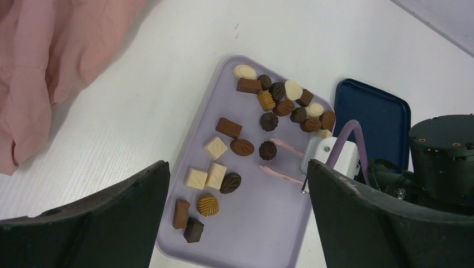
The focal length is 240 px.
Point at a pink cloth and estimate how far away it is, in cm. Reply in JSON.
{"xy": [61, 34], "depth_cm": 27.6}
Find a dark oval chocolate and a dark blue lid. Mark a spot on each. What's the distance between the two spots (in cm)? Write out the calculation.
Dark oval chocolate: at (242, 148), depth ≈ 35.6 cm
Dark blue lid: at (364, 103), depth ≈ 46.5 cm
Offset in the image plane ≈ 25.0 cm
Depth offset = 46.5 - 35.6 = 10.9 cm
Distance = √(offset in the image plane² + depth offset²) = √(25.0² + 10.9²) = 27.3 cm
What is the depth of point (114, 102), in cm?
31.8
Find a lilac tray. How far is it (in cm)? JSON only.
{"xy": [254, 231], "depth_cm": 36.0}
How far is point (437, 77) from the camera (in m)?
0.554
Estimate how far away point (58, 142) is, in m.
0.292
